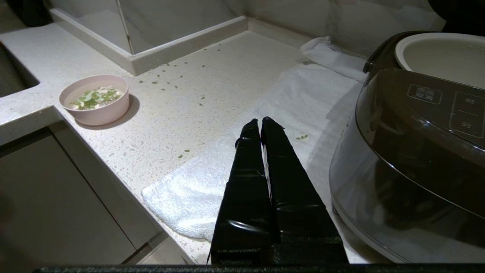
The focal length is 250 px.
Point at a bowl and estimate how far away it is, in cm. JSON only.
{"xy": [96, 116], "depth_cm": 43.9}
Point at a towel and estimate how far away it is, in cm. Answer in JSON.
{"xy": [308, 101], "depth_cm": 51.9}
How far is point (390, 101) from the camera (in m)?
0.204
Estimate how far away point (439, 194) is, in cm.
18.2
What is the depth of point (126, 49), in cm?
57.9
